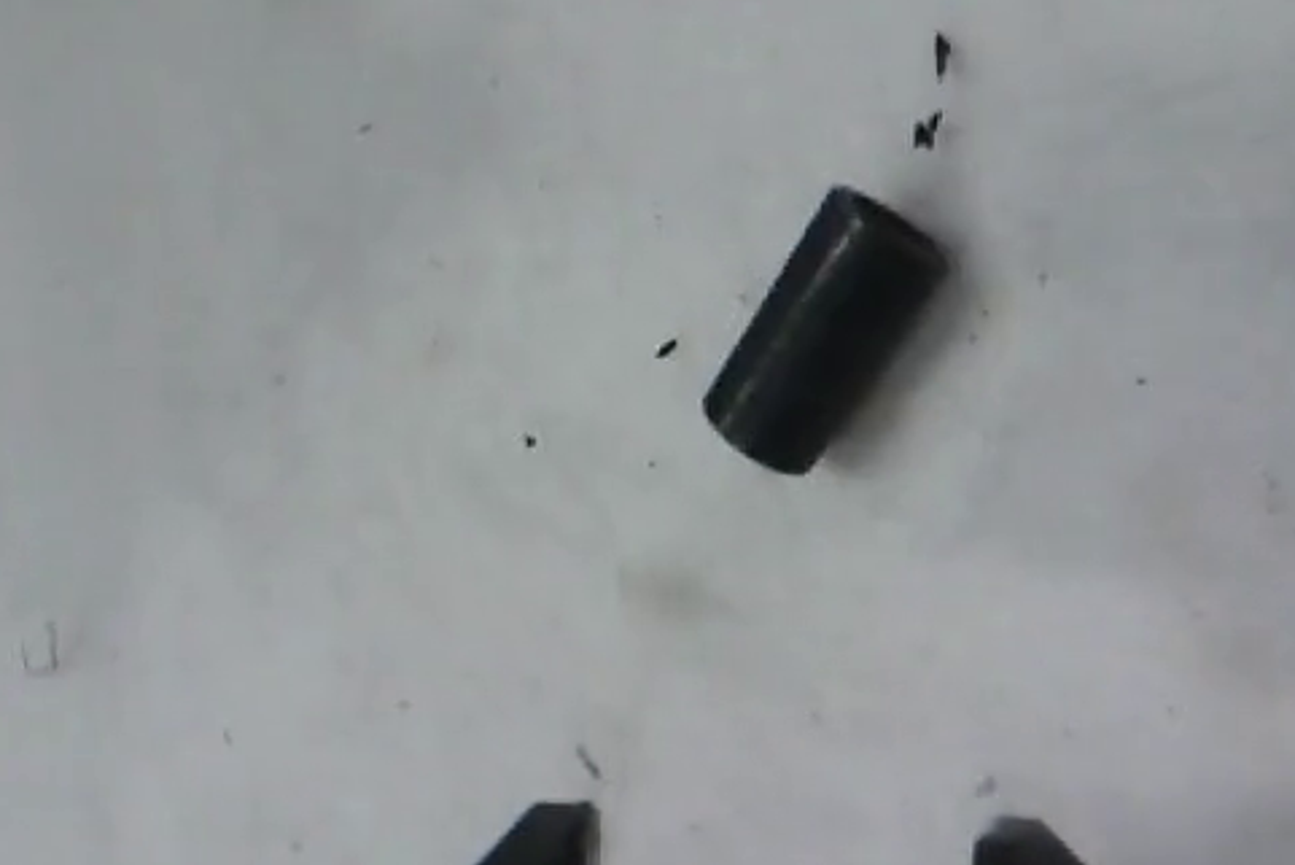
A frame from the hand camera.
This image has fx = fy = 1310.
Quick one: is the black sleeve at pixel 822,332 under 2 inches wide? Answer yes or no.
Yes
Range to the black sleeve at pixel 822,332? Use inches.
7 inches, roughly.
